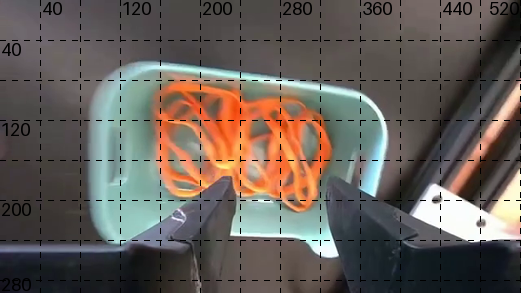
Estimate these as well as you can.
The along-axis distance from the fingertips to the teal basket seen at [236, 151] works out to 6.8 cm.
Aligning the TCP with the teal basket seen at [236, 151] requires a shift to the left.
